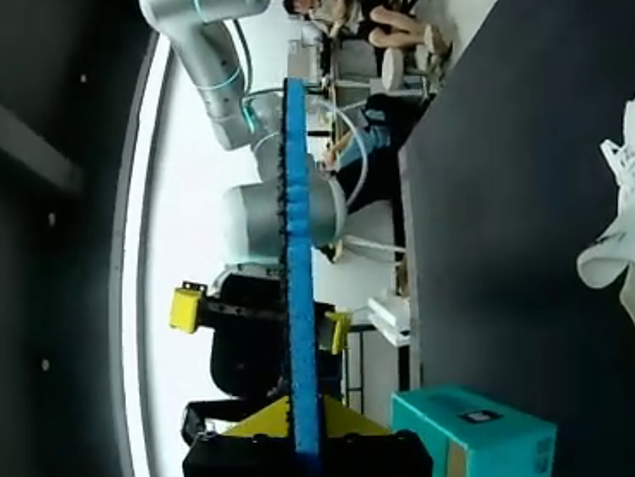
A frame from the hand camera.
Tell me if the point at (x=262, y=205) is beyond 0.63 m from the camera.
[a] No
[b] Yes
[a]
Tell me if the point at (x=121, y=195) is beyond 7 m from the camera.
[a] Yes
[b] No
[b]
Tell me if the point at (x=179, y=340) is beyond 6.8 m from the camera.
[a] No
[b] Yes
[a]
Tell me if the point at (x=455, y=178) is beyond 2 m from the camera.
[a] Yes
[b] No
[b]
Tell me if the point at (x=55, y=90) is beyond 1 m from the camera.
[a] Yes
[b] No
[a]
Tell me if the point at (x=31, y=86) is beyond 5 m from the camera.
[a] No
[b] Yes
[a]
